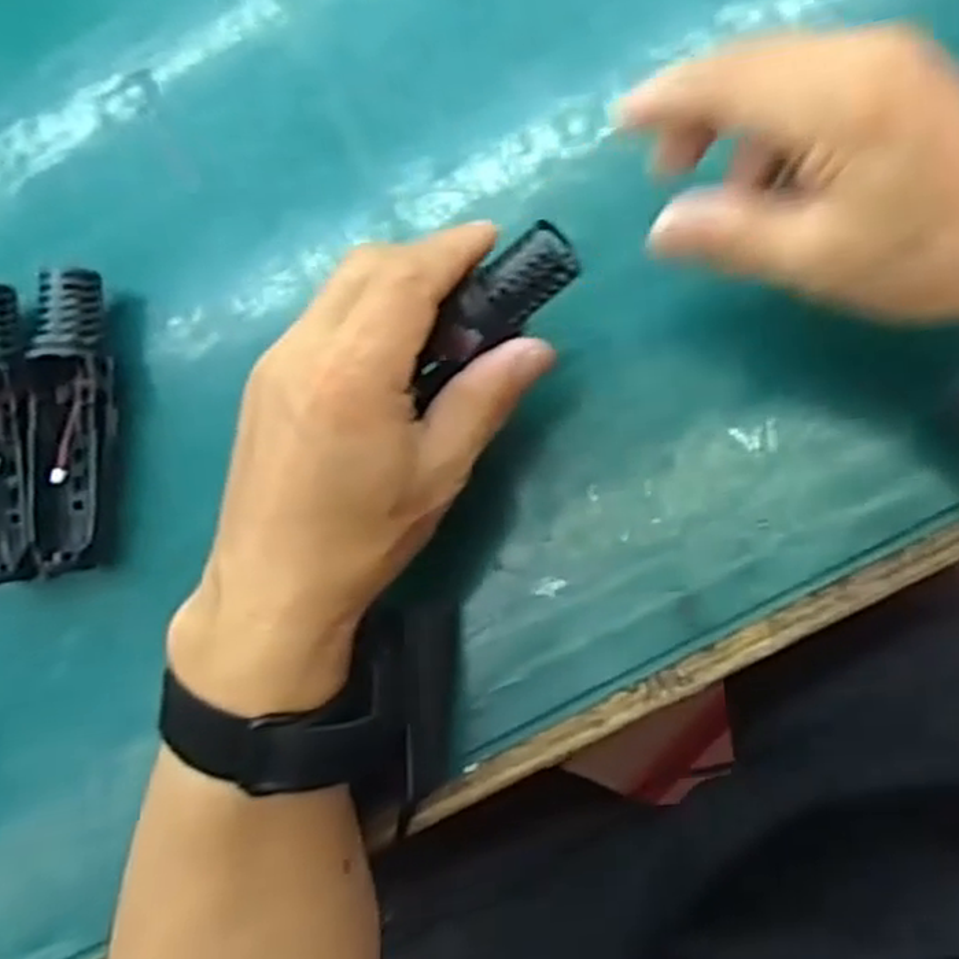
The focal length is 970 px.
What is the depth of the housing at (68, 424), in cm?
39.6
